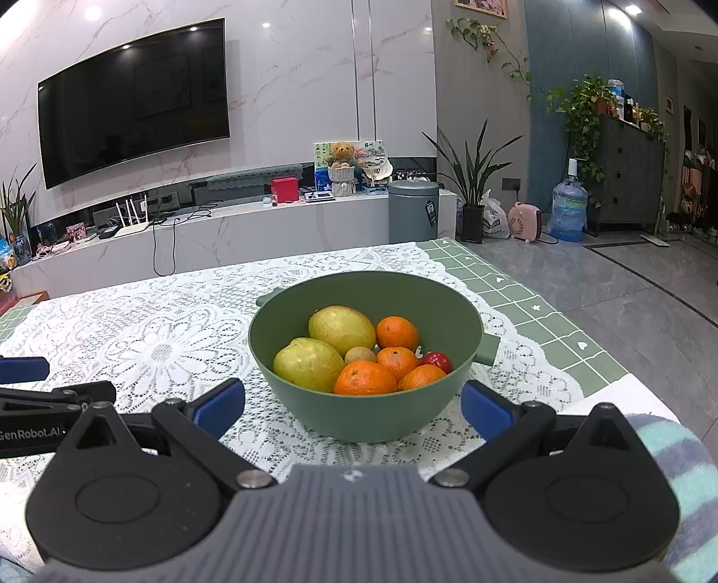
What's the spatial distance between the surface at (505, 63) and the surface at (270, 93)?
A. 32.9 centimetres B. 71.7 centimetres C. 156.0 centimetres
C
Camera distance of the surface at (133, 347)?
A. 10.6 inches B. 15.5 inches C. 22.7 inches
B
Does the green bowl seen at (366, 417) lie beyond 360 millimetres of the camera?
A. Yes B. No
B
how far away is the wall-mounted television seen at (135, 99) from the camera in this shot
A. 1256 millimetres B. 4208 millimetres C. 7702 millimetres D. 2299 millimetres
A
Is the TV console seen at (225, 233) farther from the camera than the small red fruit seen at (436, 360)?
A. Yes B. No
A
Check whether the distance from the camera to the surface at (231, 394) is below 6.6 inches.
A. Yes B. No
A
